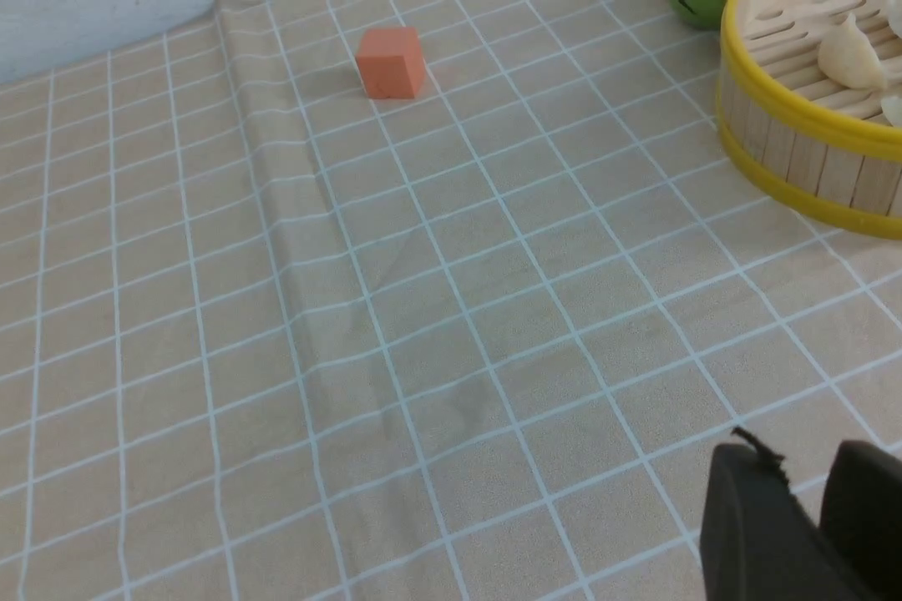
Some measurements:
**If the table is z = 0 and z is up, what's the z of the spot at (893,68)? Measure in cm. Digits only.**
4.5

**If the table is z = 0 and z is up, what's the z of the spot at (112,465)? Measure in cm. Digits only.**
0.0

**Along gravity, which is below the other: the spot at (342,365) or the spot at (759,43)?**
spot at (342,365)

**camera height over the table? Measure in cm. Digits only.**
31.7

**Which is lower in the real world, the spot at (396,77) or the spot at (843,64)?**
spot at (396,77)

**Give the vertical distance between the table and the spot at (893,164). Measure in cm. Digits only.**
5.0

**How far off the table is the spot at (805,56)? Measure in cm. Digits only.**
3.2

